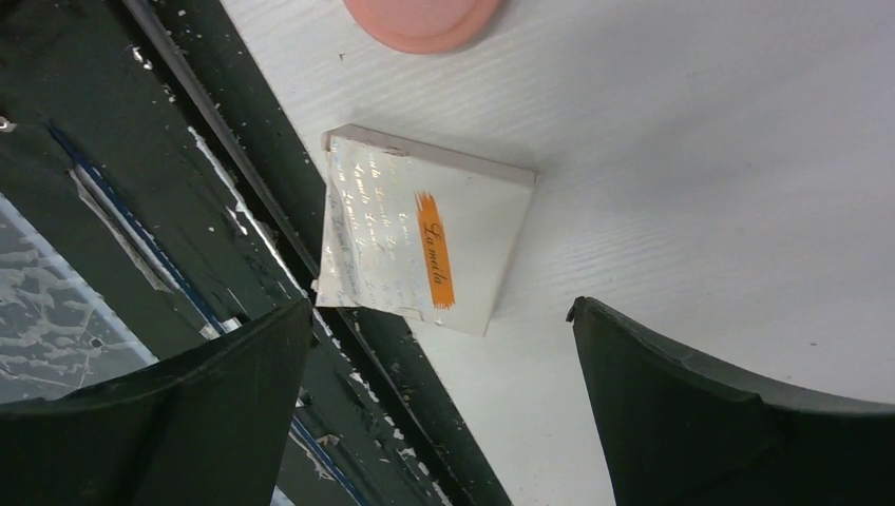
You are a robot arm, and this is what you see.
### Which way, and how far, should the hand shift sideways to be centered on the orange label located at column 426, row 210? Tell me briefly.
0.5 centimetres left to line up with the orange label.

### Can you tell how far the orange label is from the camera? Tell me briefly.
Maybe 17.6 centimetres.

